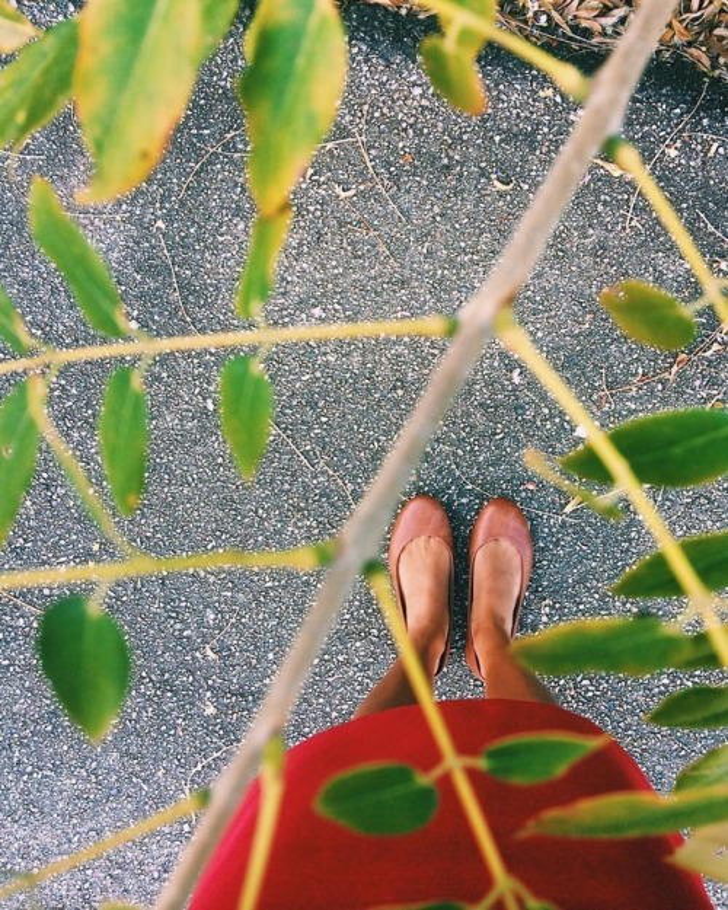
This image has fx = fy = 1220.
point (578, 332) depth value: 1.3 m.
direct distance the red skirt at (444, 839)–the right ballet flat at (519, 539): 0.4 m.
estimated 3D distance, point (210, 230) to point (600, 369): 0.4 m.
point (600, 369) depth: 1.3 m.
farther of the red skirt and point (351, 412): Point (351, 412).
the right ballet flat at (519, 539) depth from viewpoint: 1.4 m.
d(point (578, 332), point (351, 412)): 0.3 m.
